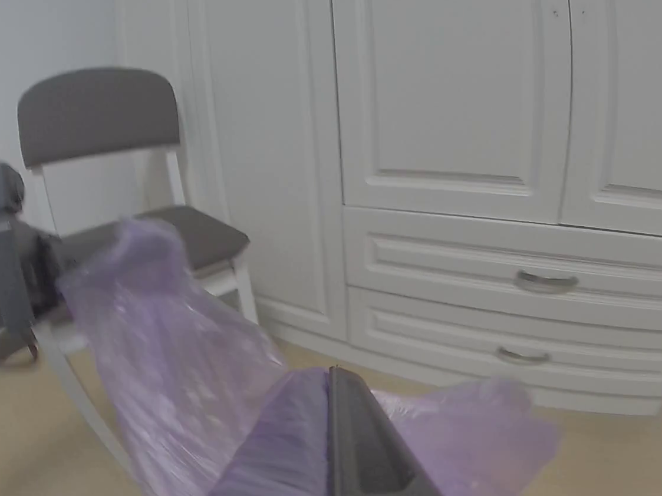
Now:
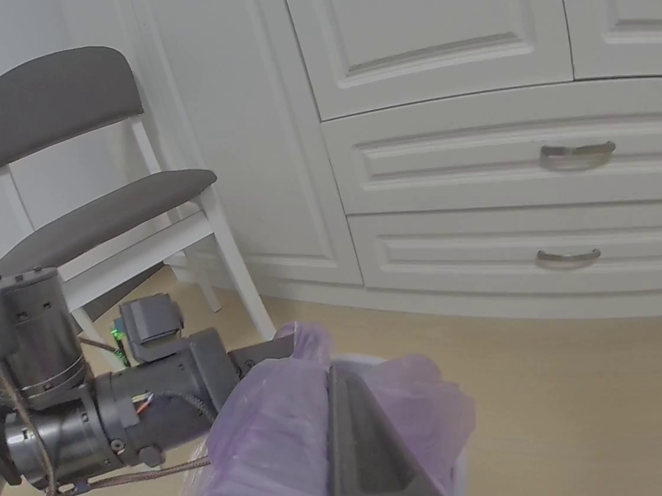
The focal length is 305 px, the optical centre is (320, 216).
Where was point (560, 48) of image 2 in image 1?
[554, 198]
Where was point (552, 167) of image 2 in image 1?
[524, 287]
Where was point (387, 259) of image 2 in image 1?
[373, 326]
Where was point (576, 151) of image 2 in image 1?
[545, 280]
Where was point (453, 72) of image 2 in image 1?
[463, 197]
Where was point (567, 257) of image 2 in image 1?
[522, 356]
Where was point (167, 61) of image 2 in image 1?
[212, 106]
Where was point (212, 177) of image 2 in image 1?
[246, 240]
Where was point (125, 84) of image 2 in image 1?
[168, 115]
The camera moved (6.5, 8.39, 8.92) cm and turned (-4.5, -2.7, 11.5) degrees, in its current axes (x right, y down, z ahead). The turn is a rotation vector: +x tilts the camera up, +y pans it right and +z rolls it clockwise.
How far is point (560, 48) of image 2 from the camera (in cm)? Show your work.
In image 1: (554, 198)
Lens distortion: too large to triangulate
Depth by eye: about 30.9 cm
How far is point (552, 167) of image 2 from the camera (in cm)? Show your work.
In image 1: (524, 287)
Lens distortion: too large to triangulate
Depth by eye: about 38.0 cm
